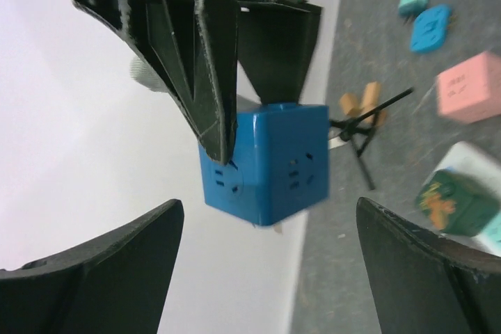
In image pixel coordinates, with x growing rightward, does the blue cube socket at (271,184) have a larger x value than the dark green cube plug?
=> no
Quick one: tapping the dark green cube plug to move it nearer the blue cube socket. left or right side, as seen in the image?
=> right
